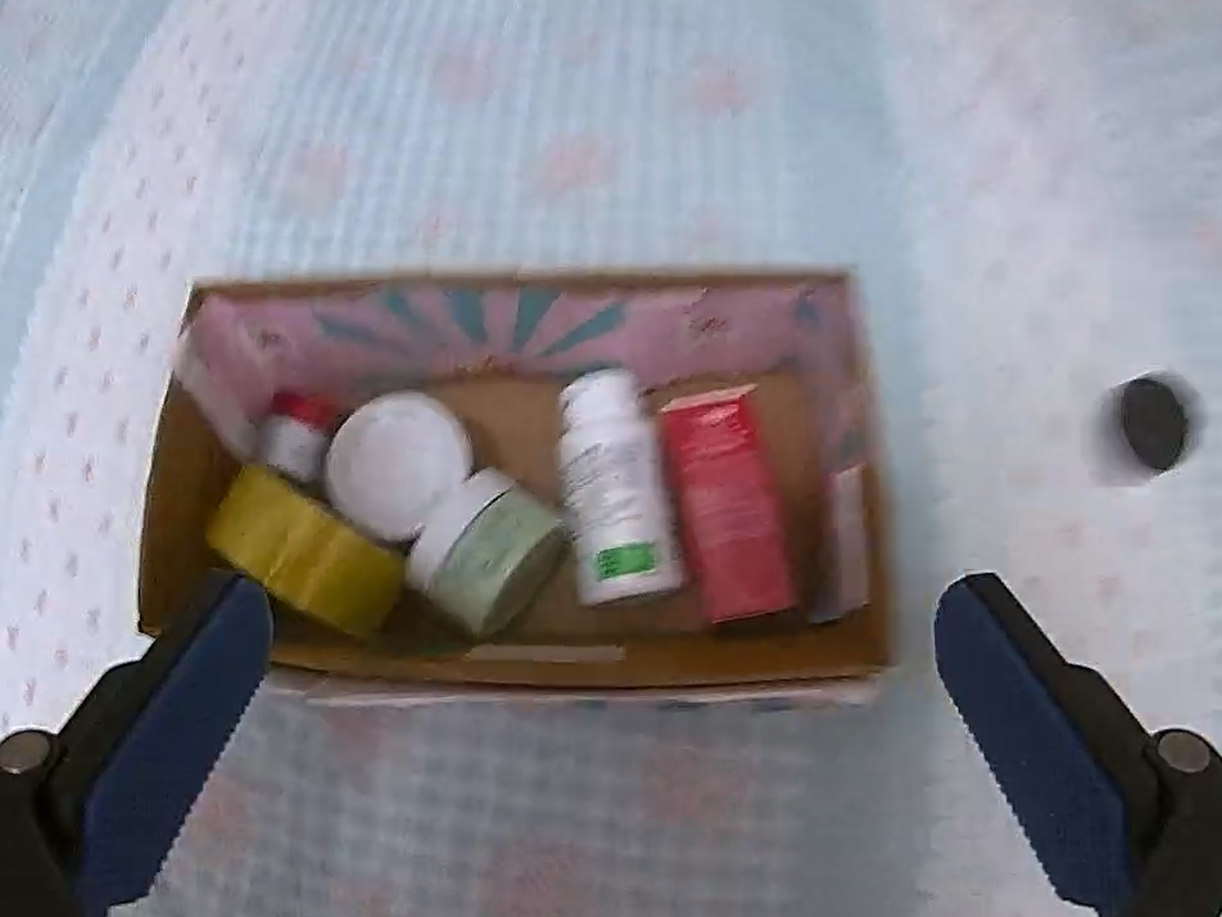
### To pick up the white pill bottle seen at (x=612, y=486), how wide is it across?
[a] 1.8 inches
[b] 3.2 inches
a

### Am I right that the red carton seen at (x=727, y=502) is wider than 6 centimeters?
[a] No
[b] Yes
a

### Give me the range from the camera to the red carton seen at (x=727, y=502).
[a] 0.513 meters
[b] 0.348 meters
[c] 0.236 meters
b

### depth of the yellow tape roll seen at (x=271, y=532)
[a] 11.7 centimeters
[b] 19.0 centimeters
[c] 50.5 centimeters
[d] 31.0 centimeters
d

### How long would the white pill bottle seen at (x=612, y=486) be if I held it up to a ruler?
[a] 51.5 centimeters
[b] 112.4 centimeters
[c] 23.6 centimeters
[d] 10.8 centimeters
d

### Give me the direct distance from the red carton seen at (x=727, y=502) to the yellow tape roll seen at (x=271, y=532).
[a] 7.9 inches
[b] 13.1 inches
a

